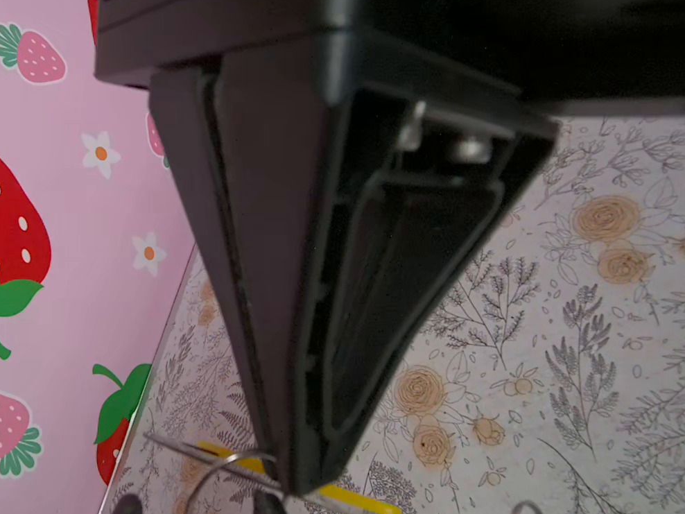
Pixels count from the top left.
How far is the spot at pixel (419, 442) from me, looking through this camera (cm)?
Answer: 39.1 cm.
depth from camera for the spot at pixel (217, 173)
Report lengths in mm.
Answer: 73 mm.
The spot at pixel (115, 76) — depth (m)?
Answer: 0.086 m.
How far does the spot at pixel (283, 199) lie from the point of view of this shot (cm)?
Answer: 6.5 cm.
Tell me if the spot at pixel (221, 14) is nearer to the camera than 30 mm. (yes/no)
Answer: No.
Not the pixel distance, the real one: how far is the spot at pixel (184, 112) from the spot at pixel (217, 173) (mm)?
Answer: 11 mm.
